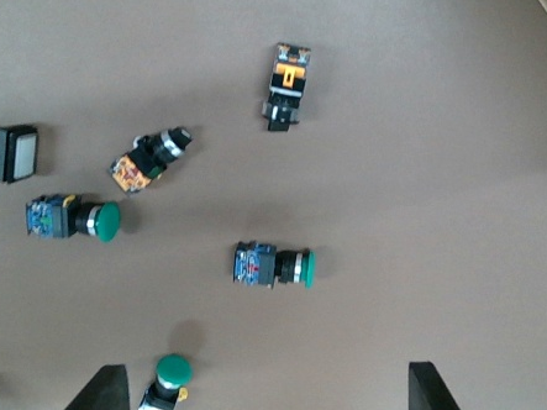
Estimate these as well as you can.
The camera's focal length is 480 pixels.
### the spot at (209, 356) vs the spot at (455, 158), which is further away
the spot at (209, 356)

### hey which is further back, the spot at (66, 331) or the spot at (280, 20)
the spot at (66, 331)

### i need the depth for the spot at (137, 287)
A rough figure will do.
20 in

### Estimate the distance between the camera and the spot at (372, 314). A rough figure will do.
20 in

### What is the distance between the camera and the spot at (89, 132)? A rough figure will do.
18 in

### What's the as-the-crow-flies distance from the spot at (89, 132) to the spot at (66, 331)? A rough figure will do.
9 in

